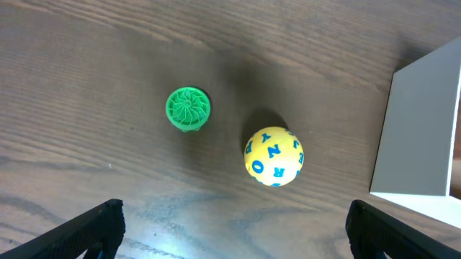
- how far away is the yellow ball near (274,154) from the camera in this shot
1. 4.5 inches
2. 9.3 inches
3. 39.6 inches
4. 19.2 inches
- 2
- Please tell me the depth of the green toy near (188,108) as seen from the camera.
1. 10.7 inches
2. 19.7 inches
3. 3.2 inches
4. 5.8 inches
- 1
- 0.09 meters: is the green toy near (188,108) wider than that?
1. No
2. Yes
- 1
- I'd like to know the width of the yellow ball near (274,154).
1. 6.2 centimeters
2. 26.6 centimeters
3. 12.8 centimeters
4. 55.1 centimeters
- 1
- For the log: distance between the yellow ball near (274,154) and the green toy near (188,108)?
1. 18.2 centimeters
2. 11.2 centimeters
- 2
